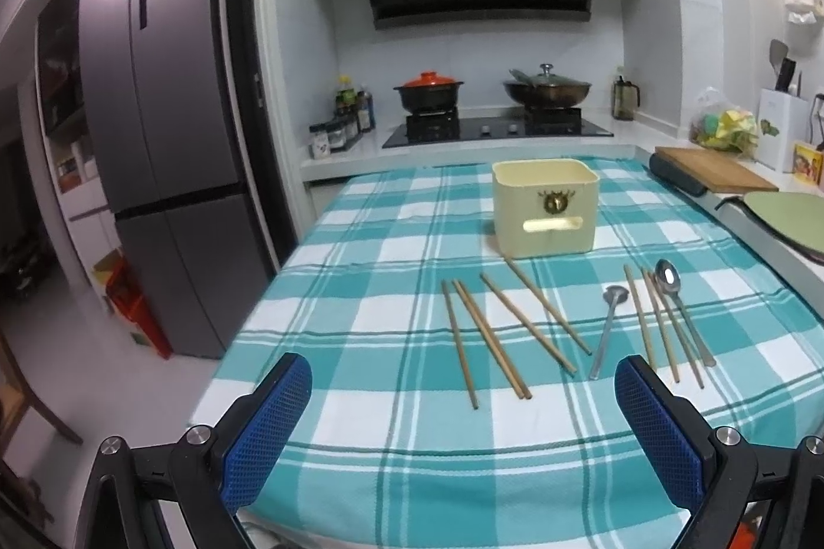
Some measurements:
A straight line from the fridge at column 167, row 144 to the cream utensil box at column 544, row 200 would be 1208 mm long.
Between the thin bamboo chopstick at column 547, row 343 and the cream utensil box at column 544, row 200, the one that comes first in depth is the thin bamboo chopstick.
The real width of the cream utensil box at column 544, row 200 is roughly 163 mm.
